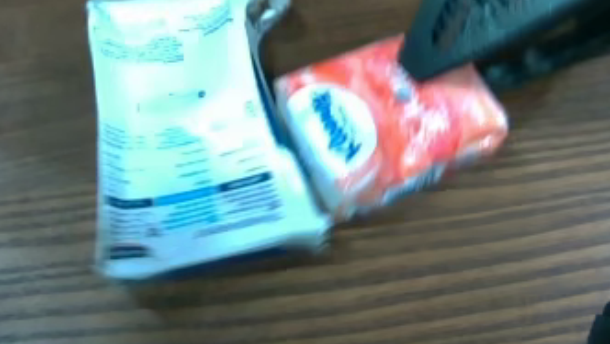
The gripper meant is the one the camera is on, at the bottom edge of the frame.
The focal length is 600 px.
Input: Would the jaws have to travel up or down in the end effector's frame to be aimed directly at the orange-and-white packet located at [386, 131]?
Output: down
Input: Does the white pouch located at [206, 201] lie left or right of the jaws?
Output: left
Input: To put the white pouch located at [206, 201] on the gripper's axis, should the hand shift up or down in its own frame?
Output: down
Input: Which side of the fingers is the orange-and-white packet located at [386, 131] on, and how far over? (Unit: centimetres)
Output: right 3.6 cm
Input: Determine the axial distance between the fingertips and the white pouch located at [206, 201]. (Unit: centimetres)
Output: 10.1 cm
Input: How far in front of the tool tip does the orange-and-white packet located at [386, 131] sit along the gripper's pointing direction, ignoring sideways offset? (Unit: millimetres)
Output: 121 mm
